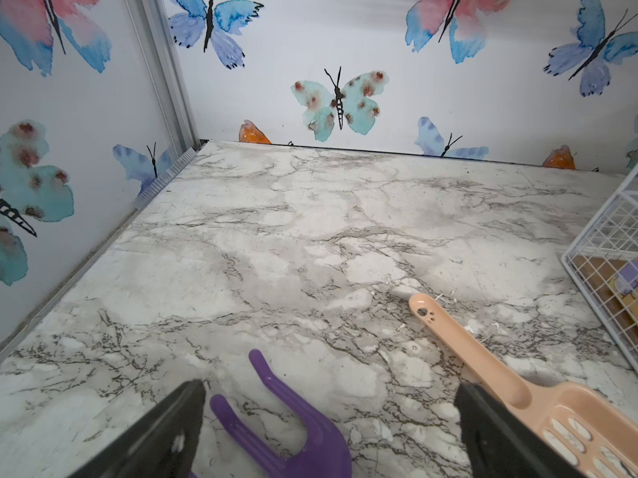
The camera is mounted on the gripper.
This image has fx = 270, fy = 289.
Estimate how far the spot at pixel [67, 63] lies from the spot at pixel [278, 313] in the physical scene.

35 centimeters

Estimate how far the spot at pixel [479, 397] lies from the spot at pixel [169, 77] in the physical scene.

52 centimeters

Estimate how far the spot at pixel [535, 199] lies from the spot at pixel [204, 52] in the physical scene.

51 centimeters

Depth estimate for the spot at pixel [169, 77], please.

42 centimeters

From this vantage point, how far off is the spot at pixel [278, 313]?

22 centimeters

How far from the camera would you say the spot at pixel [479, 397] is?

8 centimeters

